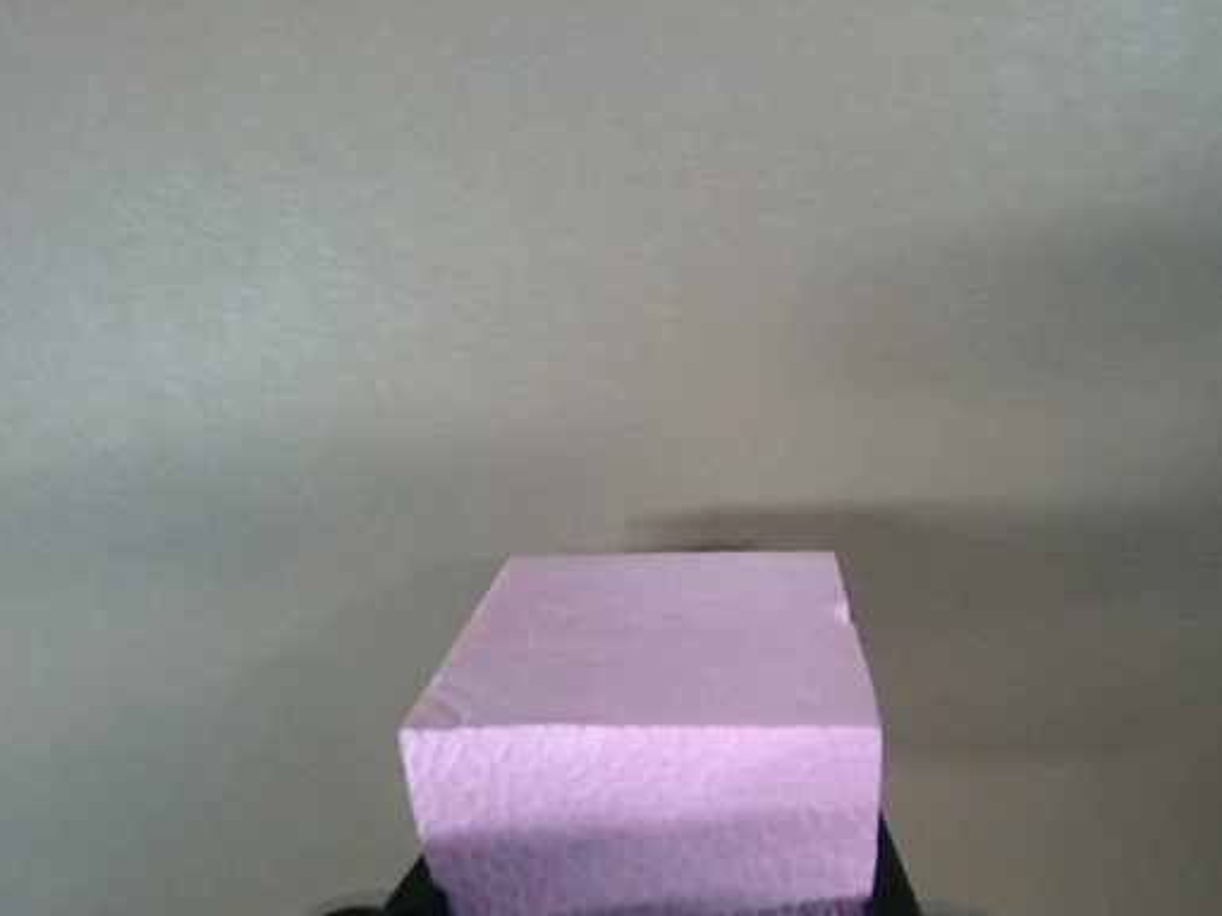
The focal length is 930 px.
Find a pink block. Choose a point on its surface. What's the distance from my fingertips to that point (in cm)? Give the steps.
Where the fingertips would meet: at (669, 875), depth ~ 16.4 cm
Pink block: at (642, 735), depth ~ 11.4 cm
Ahead = object depth - fingertip depth = 11.4 - 16.4 = -5.0 cm
Right of the fingertips ~ 0.0 cm
Down from the fingertips ~ -3.6 cm
Distance = sqrt(ahead**2 + right**2 + down**2) = sqrt((-5.0)**2 + 0.0**2 + (-3.6)**2) = 6.2 cm
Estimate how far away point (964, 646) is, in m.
0.215
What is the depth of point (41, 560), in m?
0.218
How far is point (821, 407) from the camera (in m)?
0.203
